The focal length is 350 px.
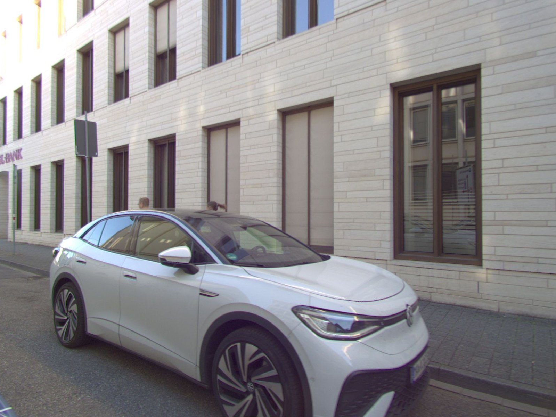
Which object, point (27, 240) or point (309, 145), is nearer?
point (309, 145)

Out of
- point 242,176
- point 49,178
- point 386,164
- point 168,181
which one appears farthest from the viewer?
point 49,178

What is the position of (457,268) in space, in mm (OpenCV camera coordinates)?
(2747, 898, 5566)

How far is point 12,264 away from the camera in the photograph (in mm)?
10116

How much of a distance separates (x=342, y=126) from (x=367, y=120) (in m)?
0.50

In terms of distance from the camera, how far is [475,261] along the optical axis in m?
5.63

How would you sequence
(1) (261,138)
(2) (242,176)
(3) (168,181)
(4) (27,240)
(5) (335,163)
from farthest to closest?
(4) (27,240) > (3) (168,181) > (2) (242,176) > (1) (261,138) > (5) (335,163)

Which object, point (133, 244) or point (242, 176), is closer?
point (133, 244)

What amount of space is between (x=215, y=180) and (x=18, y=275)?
576 centimetres

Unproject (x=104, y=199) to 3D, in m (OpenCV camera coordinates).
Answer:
(-6.07, -0.29, 11.69)

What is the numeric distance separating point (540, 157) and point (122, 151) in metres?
11.1

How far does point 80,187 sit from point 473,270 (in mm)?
13236

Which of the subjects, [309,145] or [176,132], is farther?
[176,132]

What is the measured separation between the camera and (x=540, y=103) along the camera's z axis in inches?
198

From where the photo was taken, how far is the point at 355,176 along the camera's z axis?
6.53 meters

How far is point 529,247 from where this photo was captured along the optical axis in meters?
5.08

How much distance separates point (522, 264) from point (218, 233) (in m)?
4.50

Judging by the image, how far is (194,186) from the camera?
29.6 feet

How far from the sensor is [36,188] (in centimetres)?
1584

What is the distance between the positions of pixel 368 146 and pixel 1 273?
9838 mm

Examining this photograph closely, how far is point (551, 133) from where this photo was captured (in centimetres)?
498

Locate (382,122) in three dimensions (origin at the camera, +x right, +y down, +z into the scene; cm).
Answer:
(182, -147, 624)

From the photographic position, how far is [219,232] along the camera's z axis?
3036 mm
